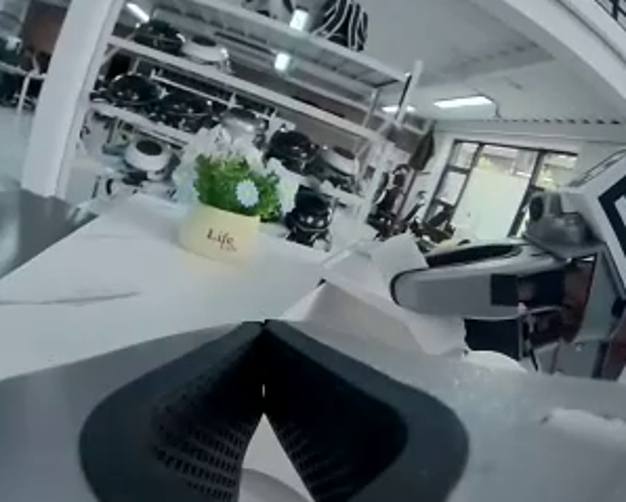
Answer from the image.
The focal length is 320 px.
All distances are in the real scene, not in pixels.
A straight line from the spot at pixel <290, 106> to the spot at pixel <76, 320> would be 1.76 m long.
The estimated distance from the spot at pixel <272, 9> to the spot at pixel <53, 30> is 5.07 m.
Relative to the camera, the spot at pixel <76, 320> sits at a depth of 0.25 m.
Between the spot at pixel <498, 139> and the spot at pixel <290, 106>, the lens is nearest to the spot at pixel <290, 106>.
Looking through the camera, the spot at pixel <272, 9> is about 1.51 m away.
